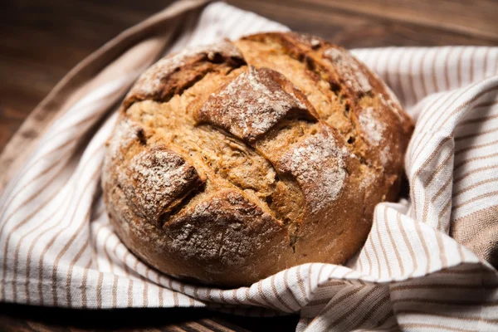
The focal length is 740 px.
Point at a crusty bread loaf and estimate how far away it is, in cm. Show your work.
Position in the image: (251, 158)
Endpoints: (104, 197), (408, 118)
Span in the image = √((408 − 104)² + (197 − 118)²) = 314 px
True span ≈ 21.5 cm
Depth = focal length × true span / span in the image = 740 × 21.5 / 314 = 50.7 cm
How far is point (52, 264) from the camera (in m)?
0.53
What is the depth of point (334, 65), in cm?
54.9
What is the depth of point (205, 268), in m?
0.50
